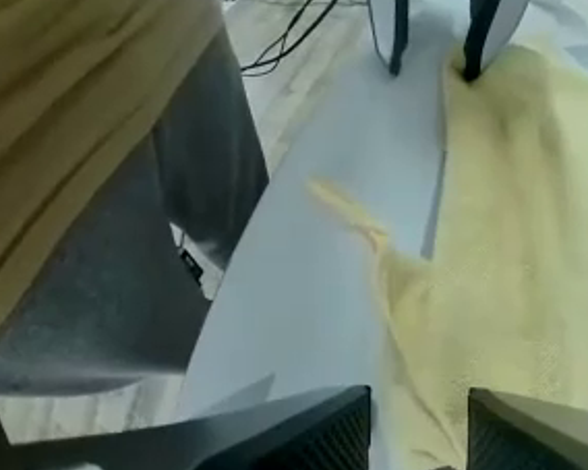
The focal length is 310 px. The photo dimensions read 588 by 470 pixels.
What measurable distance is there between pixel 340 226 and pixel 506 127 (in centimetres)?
11.6

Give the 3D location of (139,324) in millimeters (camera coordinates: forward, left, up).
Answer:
(302, 149, -81)

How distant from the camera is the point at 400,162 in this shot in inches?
5.85

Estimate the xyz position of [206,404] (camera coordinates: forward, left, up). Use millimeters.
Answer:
(118, 37, -63)

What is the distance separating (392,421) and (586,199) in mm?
151

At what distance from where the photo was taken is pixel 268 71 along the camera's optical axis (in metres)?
1.38

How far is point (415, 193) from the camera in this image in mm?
139

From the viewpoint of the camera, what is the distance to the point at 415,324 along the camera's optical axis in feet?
0.37

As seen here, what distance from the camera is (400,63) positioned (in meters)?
0.17

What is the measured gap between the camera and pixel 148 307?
30.5 cm

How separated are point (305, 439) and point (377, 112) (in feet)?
0.53

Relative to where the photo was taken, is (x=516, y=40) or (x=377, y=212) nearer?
(x=377, y=212)

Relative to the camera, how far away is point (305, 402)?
92mm

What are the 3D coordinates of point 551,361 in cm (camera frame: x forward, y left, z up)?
(8.8, -9.7, -5.3)

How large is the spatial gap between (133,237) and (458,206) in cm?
25.3

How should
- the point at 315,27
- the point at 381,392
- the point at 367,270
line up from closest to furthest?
the point at 381,392 → the point at 367,270 → the point at 315,27

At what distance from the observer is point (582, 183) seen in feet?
0.39

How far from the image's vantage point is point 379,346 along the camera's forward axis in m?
0.11

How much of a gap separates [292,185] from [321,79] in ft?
4.28

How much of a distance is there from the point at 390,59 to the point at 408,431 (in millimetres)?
191

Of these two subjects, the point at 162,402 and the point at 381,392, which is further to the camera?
the point at 162,402

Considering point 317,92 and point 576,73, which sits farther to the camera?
point 317,92

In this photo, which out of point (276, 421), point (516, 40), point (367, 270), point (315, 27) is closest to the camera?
point (276, 421)
